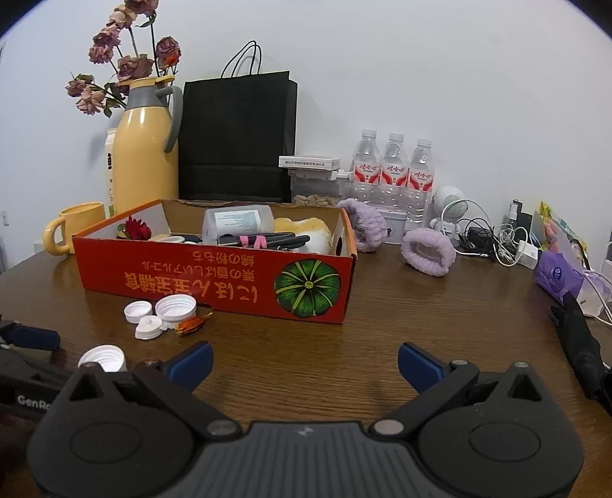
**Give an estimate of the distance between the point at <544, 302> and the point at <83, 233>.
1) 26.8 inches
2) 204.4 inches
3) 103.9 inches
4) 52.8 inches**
1)

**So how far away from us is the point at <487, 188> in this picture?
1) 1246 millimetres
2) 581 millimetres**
2)

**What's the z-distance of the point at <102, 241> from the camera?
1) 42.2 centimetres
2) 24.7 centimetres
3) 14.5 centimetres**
2)

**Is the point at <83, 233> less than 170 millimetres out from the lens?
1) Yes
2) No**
2)

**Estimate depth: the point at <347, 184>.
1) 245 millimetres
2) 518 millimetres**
2)

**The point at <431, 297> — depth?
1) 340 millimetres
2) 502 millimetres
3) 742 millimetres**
1)

